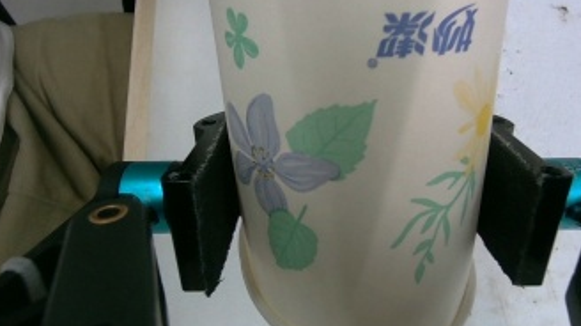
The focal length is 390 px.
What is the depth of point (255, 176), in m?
0.082
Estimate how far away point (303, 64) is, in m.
0.066
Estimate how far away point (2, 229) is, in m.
0.255
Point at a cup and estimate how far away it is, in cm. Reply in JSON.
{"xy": [358, 31], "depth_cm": 6.2}
